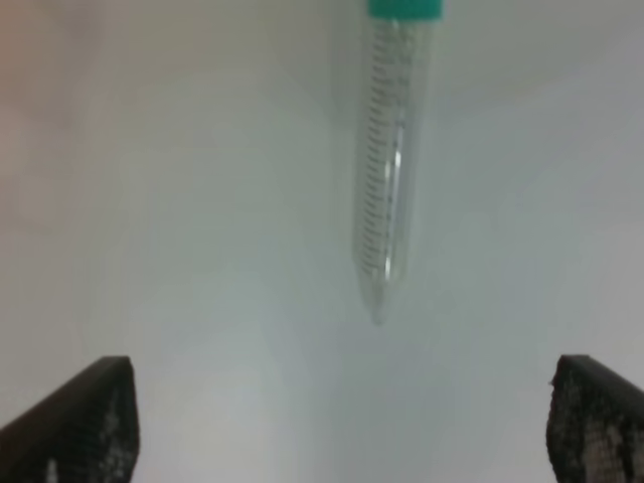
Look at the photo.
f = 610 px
How far does the camera sit from the spot at (71, 285)? [inches] Reply in plain English.
The spot at (71, 285) lies at roughly 8.6 in from the camera.
Need depth of the spot at (52, 248) from the camera. [inches] Reply in plain English.
Relative to the camera, the spot at (52, 248) sits at a depth of 8.4 in.
Is the spot at (602, 379) more in the foreground than the spot at (531, 103)? Return a boolean.
true
Determine whether the spot at (313, 49) is located at a distance greater than 5.9 in from the camera. Return a boolean.
true
